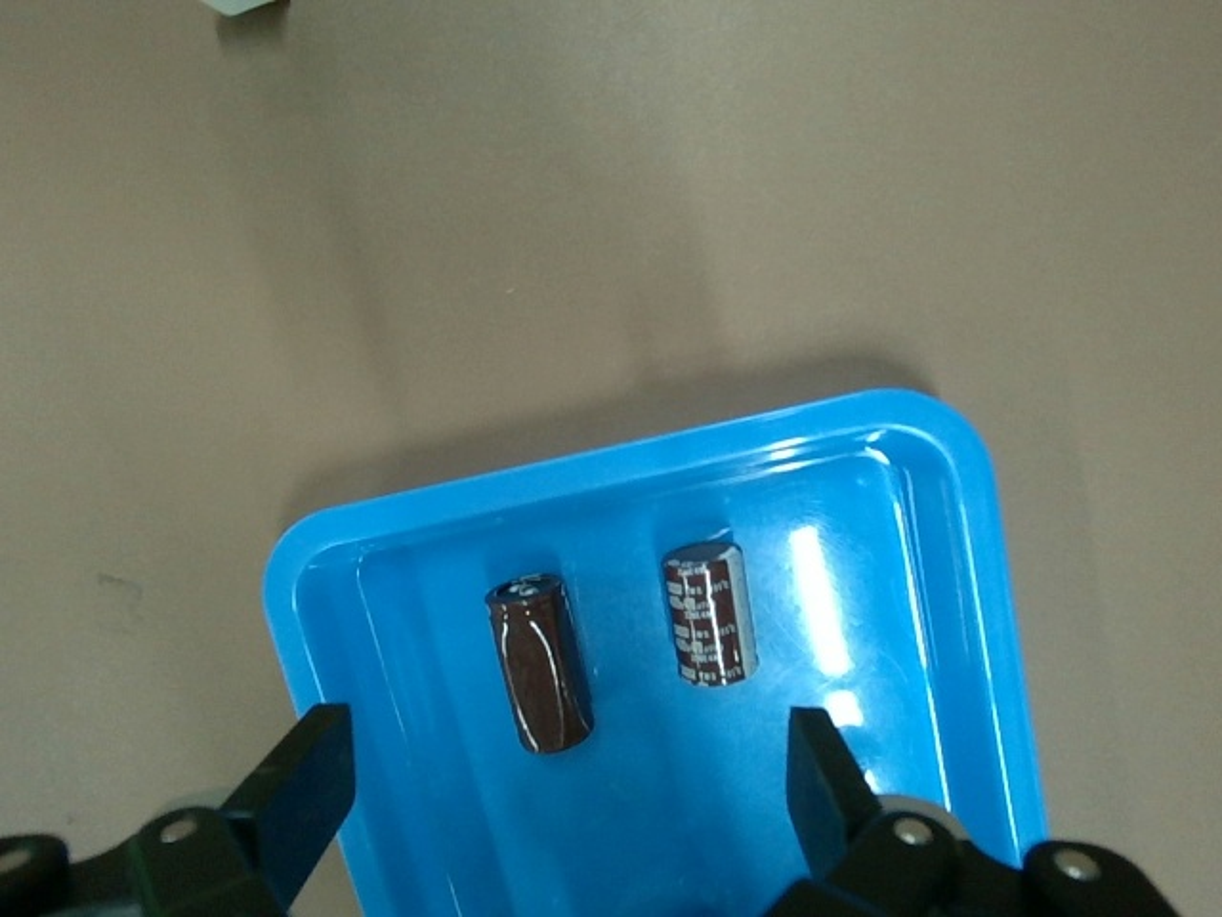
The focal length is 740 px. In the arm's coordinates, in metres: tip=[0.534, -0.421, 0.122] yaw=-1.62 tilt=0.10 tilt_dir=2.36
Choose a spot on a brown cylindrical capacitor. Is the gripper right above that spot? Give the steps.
Brown cylindrical capacitor: pixel (531, 629)
Spot straight below the gripper: (614, 571)
Error right in the image: about -0.028 m
Error up in the image: about -0.014 m
Image right, in the arm's axes = (cos(yaw), sin(yaw)) = (cos(-1.62), sin(-1.62)) = (-0.049, -0.999)
Image up, in the arm's axes = (-sin(yaw), cos(yaw)) = (0.999, -0.049)
Move = error right * image right + error up * image up = -0.028 * (-0.049, -0.999) + (-0.014) * (0.999, -0.049) = (-0.013, 0.029) m
New position = tip + move = (0.534, -0.421) + (-0.013, 0.029) = (0.521, -0.392) m
Length of the move = sqrt((-0.013)^2 + 0.029^2) = 0.032 m
Lined up (within 0.02 m)? 0.032 >= 0.02, so no
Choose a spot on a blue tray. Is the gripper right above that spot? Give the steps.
Blue tray: pixel (854, 501)
Spot straight below the gripper: (614, 571)
Error right in the image: about 0.091 m
Error up in the image: about 0.027 m
Image right, in the arm's axes = (cos(yaw), sin(yaw)) = (cos(-1.62), sin(-1.62)) = (-0.049, -0.999)
Image up, in the arm's axes = (-sin(yaw), cos(yaw)) = (0.999, -0.049)
Move = error right * image right + error up * image up = 0.091 * (-0.049, -0.999) + 0.027 * (0.999, -0.049) = (0.023, -0.092) m
New position = tip + move = (0.534, -0.421) + (0.023, -0.092) = (0.557, -0.513) m
Length of the move = sqrt(0.023^2 + (-0.092)^2) = 0.095 m
Lined up (within 0.02 m)? 0.095 >= 0.02, so no
